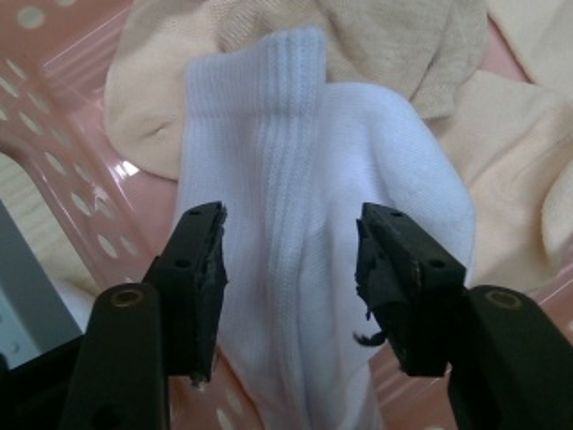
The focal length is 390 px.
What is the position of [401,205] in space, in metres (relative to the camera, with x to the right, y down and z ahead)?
(0.035, -0.003, 0.120)

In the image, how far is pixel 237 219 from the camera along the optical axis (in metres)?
0.127

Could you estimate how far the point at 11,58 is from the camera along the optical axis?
13.2 centimetres

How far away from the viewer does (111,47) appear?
0.500ft

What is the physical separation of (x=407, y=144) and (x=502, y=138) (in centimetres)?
5.5

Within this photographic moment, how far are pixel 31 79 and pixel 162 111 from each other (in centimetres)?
4.9

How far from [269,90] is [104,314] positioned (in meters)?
0.067

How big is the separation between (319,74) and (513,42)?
0.106 meters

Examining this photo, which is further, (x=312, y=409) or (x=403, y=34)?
(x=403, y=34)

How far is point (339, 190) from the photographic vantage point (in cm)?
11.4

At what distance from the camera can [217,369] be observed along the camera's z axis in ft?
0.413

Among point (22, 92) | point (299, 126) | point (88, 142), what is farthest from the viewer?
point (88, 142)

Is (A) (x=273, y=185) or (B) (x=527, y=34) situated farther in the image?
(B) (x=527, y=34)

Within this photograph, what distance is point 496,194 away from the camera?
14.8 cm

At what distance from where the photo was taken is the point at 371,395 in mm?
130

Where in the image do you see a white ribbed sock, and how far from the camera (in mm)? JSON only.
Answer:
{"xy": [301, 162], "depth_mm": 100}

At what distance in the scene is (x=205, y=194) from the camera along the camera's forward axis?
0.135m

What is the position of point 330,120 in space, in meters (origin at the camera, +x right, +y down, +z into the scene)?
(0.013, -0.028, 0.117)
